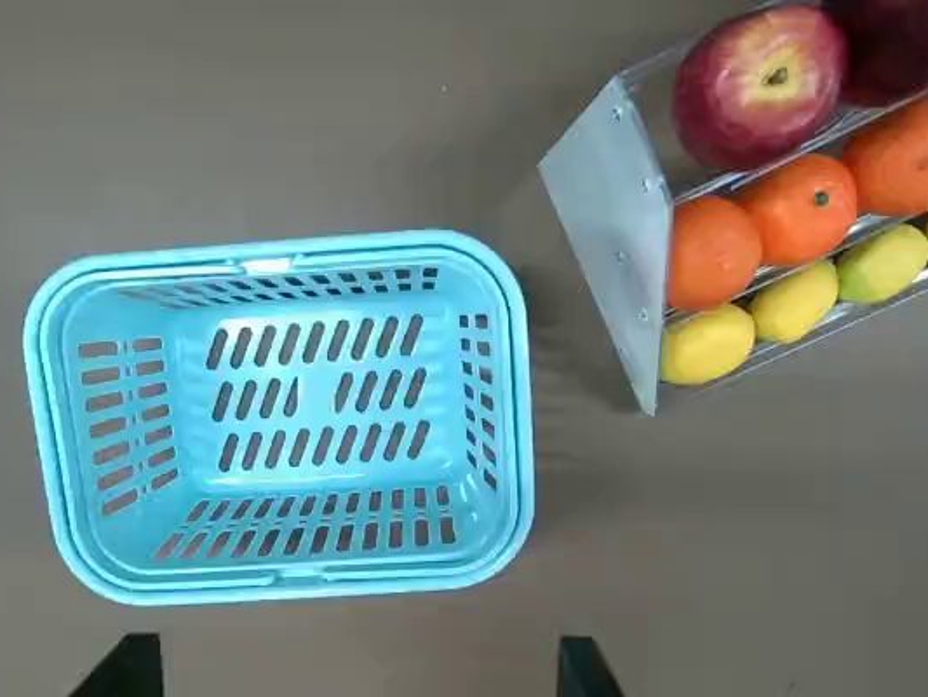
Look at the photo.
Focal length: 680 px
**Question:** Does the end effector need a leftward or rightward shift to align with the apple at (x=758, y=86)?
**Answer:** right

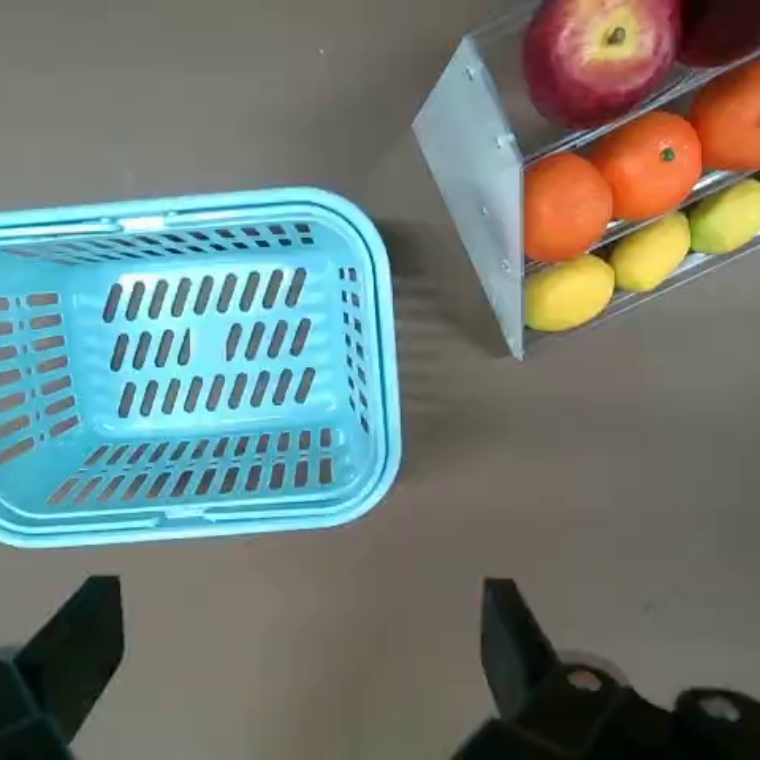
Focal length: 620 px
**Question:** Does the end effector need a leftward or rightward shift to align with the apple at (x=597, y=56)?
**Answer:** right

